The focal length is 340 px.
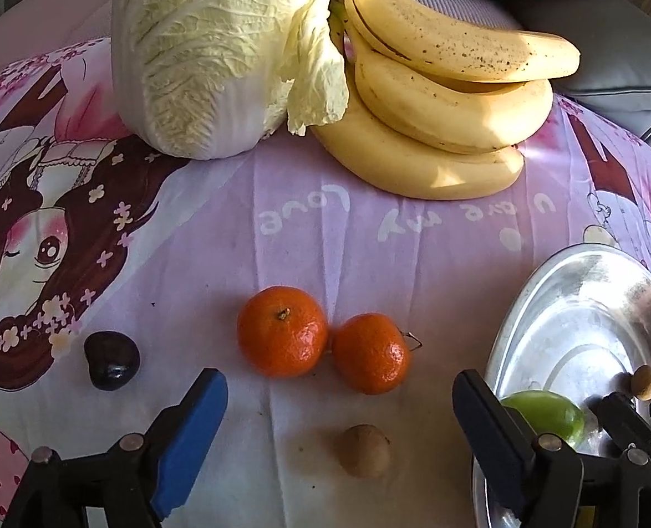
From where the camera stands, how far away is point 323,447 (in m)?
0.142

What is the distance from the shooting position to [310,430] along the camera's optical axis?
145 mm

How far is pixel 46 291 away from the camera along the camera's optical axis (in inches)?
6.13

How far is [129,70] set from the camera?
0.120 meters

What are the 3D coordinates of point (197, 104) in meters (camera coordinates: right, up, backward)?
(-0.060, 0.075, -0.139)

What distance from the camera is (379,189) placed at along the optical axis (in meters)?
0.205

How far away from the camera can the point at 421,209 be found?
0.204 meters

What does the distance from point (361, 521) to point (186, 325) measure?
129mm

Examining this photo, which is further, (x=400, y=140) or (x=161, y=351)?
(x=400, y=140)

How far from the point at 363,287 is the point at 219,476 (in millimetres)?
120

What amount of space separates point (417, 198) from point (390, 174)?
0.092 ft

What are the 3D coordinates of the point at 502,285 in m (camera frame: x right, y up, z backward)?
(0.106, -0.012, -0.184)

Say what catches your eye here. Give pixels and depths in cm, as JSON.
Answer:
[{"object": "small brown round fruit", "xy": [365, 450], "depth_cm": 12.8}, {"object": "pink cartoon-print cloth", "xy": [395, 235], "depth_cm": 19.2}, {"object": "dark cherry", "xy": [111, 361], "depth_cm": 13.1}]

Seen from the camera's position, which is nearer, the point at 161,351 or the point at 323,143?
the point at 161,351

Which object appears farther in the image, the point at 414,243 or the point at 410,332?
the point at 414,243

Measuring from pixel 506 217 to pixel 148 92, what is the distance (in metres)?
0.226

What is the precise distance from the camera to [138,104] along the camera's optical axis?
0.138m

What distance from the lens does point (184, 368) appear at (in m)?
0.150
